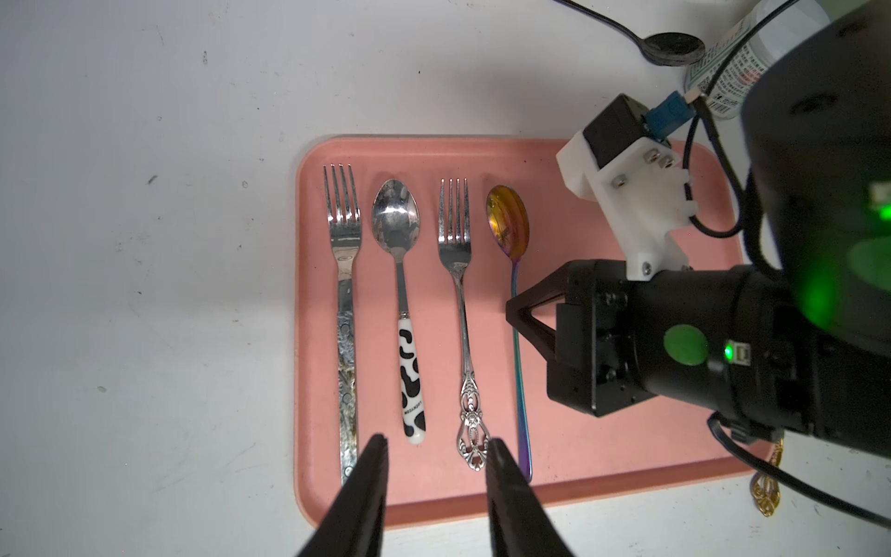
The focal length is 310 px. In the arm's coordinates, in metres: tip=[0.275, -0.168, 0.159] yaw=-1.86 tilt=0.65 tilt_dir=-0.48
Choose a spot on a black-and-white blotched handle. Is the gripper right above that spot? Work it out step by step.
Black-and-white blotched handle: at (410, 381)
Spot straight below the gripper: (414, 379)
Gap right in the picture ≈ -0.002 m
Gap up in the picture ≈ -0.002 m
Picture right, in the arm's axes = (cos(yaw), sin(yaw)) = (cos(-1.86), sin(-1.86)) = (-0.285, -0.958)
Picture up, in the arm's axes = (-sin(yaw), cos(yaw)) = (0.958, -0.285)
Move = gap right × picture right + gap up × picture up = -0.002 × (-0.285, -0.958) + (-0.002) × (0.958, -0.285) = (-0.001, 0.002) m
New position = tip + move = (0.275, -0.168) + (-0.001, 0.002) = (0.274, -0.166) m
Length of the move = √((-0.001)² + 0.002²) = 0.002 m
Lined up (within 0.02 m)? 0.002 < 0.02, so yes
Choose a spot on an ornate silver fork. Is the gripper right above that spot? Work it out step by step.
Ornate silver fork: at (455, 247)
Spot straight below the gripper: (414, 379)
Gap right in the picture ≈ 0.034 m
Gap up in the picture ≈ 0.095 m
Picture right, in the arm's axes = (cos(yaw), sin(yaw)) = (cos(-1.86), sin(-1.86)) = (-0.285, -0.958)
Picture up, in the arm's axes = (-sin(yaw), cos(yaw)) = (0.958, -0.285)
Move = gap right × picture right + gap up × picture up = 0.034 × (-0.285, -0.958) + 0.095 × (0.958, -0.285) = (0.081, -0.060) m
New position = tip + move = (0.275, -0.168) + (0.081, -0.060) = (0.356, -0.228) m
Length of the move = √(0.081² + (-0.060)²) = 0.101 m
Lined up (within 0.02 m)? 0.101 ≥ 0.02, so no
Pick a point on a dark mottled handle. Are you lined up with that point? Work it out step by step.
Dark mottled handle: at (346, 362)
Spot straight below the gripper: (414, 379)
Gap right in the picture ≈ -0.048 m
Gap up in the picture ≈ 0.012 m
Picture right, in the arm's axes = (cos(yaw), sin(yaw)) = (cos(-1.86), sin(-1.86)) = (-0.285, -0.958)
Picture up, in the arm's axes = (-sin(yaw), cos(yaw)) = (0.958, -0.285)
Move = gap right × picture right + gap up × picture up = -0.048 × (-0.285, -0.958) + 0.012 × (0.958, -0.285) = (0.025, 0.043) m
New position = tip + move = (0.275, -0.168) + (0.025, 0.043) = (0.300, -0.125) m
Length of the move = √(0.025² + 0.043²) = 0.050 m
Lined up (within 0.02 m)? 0.050 ≥ 0.02, so no
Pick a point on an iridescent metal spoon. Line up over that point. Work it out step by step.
Iridescent metal spoon: at (506, 223)
Spot straight below the gripper: (414, 379)
Gap right in the picture ≈ 0.072 m
Gap up in the picture ≈ 0.109 m
Picture right, in the arm's axes = (cos(yaw), sin(yaw)) = (cos(-1.86), sin(-1.86)) = (-0.285, -0.958)
Picture up, in the arm's axes = (-sin(yaw), cos(yaw)) = (0.958, -0.285)
Move = gap right × picture right + gap up × picture up = 0.072 × (-0.285, -0.958) + 0.109 × (0.958, -0.285) = (0.084, -0.100) m
New position = tip + move = (0.275, -0.168) + (0.084, -0.100) = (0.359, -0.268) m
Length of the move = √(0.084² + (-0.100)²) = 0.131 m
Lined up before the move (within 0.02 m)? 0.131 ≥ 0.02, so no
